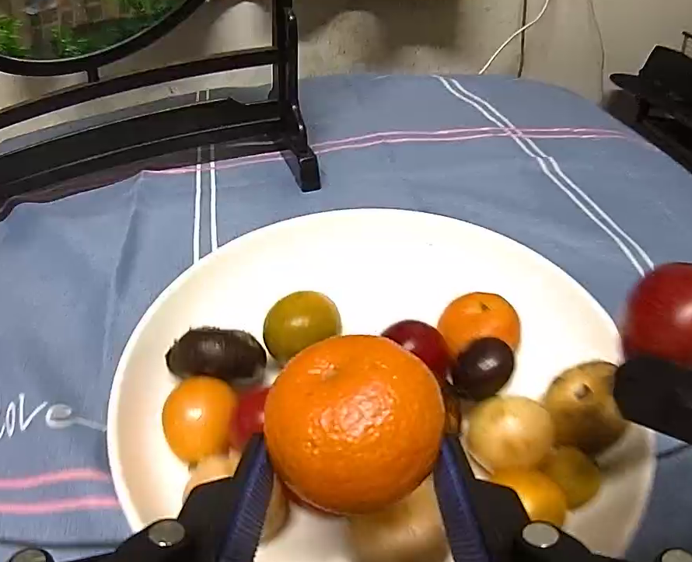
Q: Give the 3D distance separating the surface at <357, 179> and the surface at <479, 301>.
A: 203 mm.
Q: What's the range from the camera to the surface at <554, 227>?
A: 344 mm.
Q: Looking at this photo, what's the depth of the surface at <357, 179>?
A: 401 mm.
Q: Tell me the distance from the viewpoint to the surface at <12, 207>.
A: 383 mm.
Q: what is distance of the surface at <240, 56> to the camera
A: 379 mm.
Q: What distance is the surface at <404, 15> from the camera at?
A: 969 mm.
